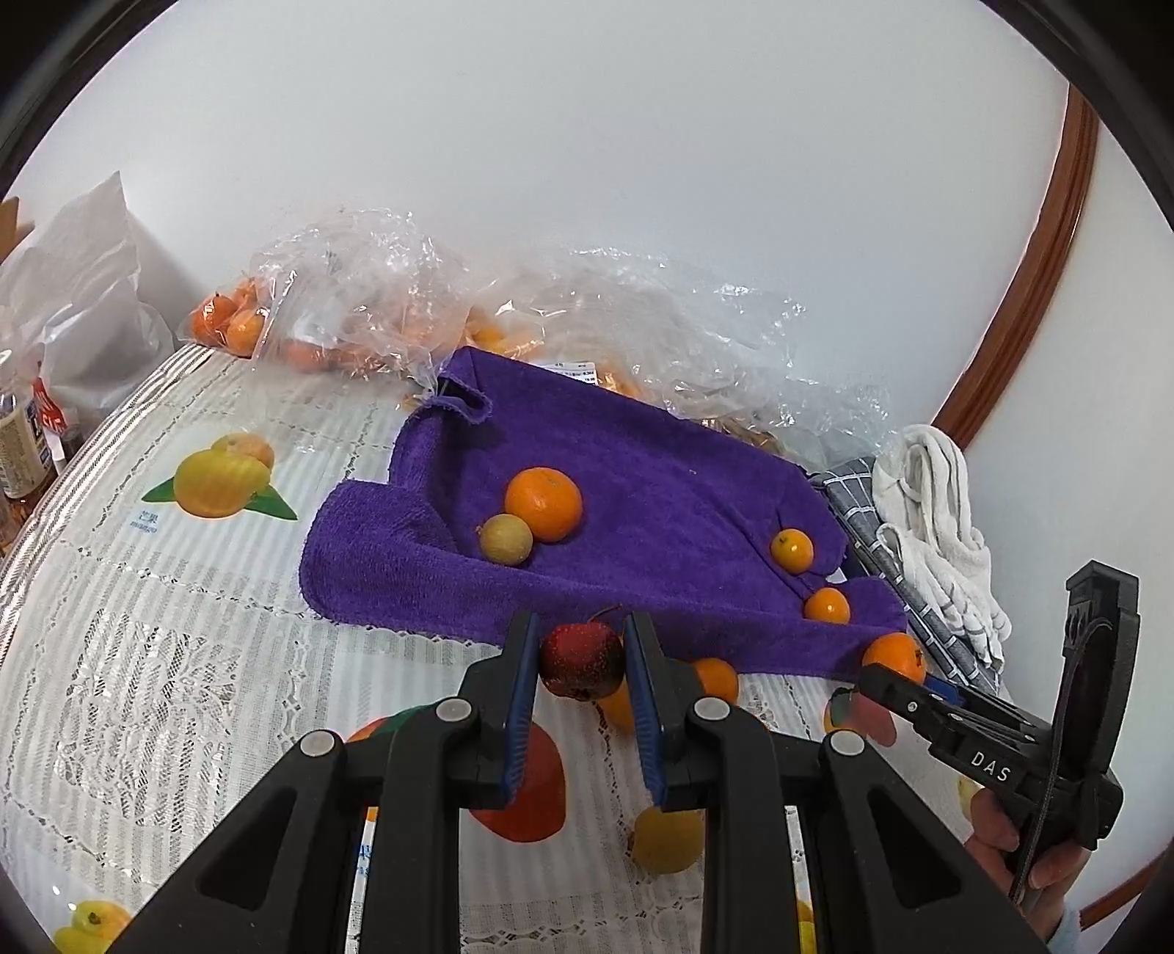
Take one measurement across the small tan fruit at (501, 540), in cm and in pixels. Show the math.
Physical size: about 2.4 cm
Opposite edges: (480, 540), (533, 540)
Apparent size = 533 - 480 = 53 px
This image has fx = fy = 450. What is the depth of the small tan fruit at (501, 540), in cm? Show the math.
Distance from the camera = focal length * physical size / apparent size = 450 * 2.4 / 53 = 20.4 cm
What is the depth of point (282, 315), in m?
0.24
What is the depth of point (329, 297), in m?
0.25
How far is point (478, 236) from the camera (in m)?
0.35
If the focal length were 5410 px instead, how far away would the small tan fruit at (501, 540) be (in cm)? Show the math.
Distance from the camera = focal length * physical size / apparent size = 5410 * 2.4 / 53 = 245.0 cm
